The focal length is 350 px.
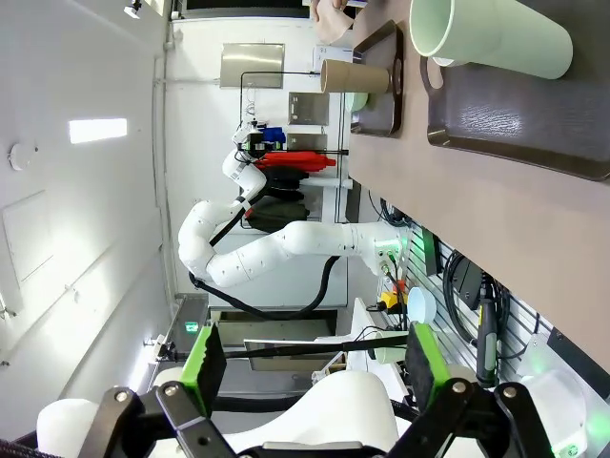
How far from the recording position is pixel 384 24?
78.4cm

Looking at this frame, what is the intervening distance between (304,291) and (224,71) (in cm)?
305.9

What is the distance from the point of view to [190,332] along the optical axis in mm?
4296

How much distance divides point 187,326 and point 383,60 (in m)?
4.322

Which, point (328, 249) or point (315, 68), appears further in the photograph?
point (315, 68)

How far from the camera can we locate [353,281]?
4491 millimetres

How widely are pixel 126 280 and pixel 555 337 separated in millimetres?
3499

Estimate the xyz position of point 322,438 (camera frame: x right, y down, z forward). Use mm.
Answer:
(14, 223, 338)

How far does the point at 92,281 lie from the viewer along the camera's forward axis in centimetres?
240.8

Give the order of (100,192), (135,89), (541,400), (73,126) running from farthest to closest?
(135,89) → (100,192) → (73,126) → (541,400)

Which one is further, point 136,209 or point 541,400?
point 136,209

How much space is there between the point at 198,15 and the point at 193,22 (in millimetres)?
133

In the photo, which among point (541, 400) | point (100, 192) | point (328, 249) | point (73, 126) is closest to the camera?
point (541, 400)

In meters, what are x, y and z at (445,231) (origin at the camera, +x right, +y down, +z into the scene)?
(0.232, -0.009, 0.559)

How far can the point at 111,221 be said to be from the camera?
2757 millimetres

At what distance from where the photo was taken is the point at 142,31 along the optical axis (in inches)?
109.66

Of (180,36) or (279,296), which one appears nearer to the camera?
(180,36)

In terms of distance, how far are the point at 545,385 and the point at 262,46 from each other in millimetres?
4322

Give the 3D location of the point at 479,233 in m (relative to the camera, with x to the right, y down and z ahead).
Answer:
(0.245, -0.005, 0.456)

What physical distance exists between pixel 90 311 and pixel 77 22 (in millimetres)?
2200

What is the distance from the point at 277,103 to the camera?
13.296 feet

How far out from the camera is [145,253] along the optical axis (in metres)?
3.700

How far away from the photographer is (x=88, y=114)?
216.5 cm
